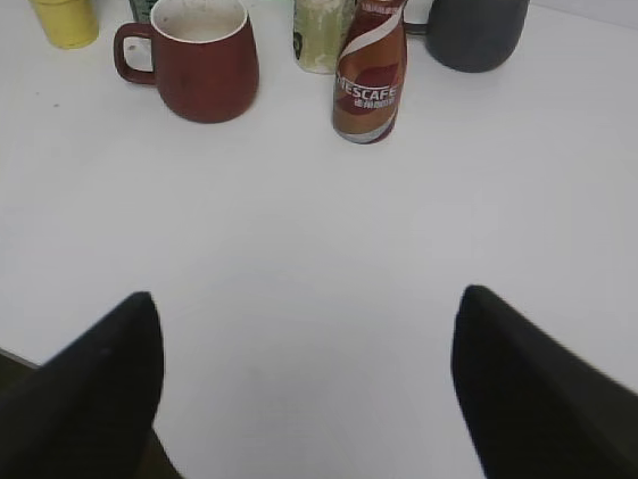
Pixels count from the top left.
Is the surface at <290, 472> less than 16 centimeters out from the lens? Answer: No.
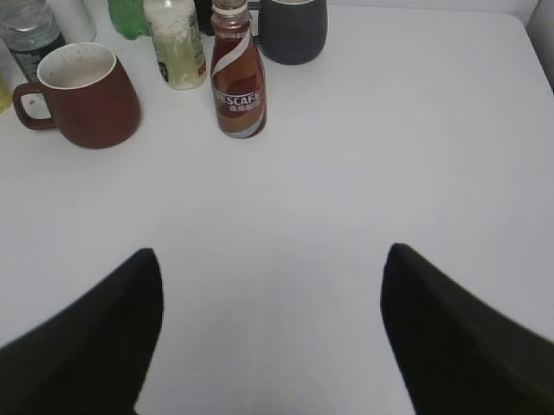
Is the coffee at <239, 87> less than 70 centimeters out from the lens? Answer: Yes.
